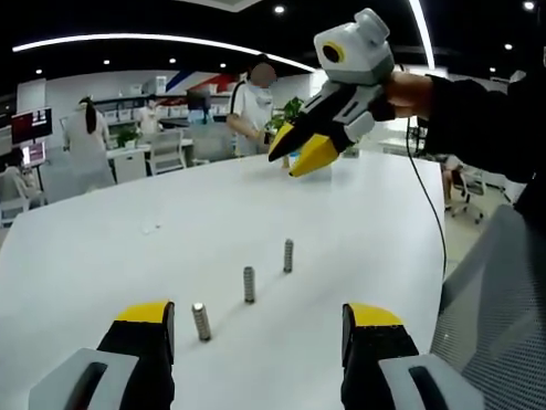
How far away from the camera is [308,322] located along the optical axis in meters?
0.267

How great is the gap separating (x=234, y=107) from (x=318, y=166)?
1.506 metres

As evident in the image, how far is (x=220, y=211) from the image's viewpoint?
0.617 metres

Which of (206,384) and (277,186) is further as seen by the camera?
(277,186)

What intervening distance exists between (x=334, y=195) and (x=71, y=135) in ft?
7.807

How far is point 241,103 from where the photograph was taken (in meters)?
1.539

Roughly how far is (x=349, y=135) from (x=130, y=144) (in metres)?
3.616

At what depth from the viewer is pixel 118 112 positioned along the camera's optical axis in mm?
3988

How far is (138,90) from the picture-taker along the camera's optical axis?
14.014 feet

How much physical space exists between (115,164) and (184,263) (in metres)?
2.681

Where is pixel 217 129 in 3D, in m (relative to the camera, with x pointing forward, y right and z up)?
(2.567, -0.646, 0.872)

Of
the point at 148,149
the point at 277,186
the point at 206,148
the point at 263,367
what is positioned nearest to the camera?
the point at 263,367

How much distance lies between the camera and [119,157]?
2.361 meters

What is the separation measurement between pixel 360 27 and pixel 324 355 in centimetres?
34.5

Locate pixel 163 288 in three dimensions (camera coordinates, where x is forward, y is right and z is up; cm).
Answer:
(31.5, -16.7, -13.1)

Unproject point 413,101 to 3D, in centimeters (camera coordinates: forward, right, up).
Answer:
(22.1, 16.9, 12.1)

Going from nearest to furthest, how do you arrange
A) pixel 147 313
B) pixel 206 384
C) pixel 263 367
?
pixel 147 313
pixel 206 384
pixel 263 367

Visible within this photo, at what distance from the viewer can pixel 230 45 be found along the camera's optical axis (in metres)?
3.925

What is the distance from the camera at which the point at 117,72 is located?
12.934 feet

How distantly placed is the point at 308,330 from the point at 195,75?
657.5cm

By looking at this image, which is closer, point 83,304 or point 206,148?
point 83,304

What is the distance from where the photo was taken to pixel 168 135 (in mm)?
2828

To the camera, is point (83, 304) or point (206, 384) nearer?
point (206, 384)
